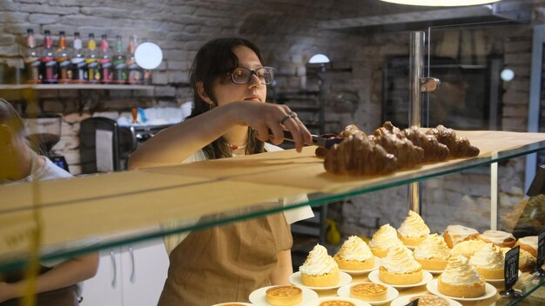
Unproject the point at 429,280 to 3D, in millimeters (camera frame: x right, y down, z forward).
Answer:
(476, 387, 1710)

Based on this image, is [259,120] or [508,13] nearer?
[259,120]

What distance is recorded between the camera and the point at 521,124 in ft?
16.1

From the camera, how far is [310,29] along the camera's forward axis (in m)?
6.78

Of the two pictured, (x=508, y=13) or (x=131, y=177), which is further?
(x=508, y=13)

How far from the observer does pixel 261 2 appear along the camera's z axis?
5930mm

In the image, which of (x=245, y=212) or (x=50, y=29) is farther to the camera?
(x=50, y=29)

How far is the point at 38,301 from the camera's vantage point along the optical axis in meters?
1.75

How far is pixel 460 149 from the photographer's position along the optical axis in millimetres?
1244

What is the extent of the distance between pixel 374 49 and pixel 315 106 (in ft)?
3.16

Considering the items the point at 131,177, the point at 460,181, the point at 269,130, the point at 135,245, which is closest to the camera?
the point at 135,245

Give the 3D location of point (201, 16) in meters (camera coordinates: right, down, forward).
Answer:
(-0.72, -1.38, 5.71)

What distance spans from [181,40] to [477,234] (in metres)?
4.39

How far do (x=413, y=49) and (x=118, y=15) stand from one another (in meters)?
3.93

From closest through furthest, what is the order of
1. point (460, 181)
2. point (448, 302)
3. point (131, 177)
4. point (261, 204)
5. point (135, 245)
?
point (135, 245) → point (261, 204) → point (131, 177) → point (448, 302) → point (460, 181)

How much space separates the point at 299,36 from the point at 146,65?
2.20 metres

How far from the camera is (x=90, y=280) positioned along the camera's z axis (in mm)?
3139

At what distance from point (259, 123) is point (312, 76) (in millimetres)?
5752

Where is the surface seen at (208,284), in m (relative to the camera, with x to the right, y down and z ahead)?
(-0.19, 0.38, 1.64)

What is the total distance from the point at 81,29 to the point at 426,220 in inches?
154

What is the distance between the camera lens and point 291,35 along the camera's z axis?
683 cm

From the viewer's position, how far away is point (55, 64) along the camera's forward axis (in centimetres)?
476

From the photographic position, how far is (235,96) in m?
1.85
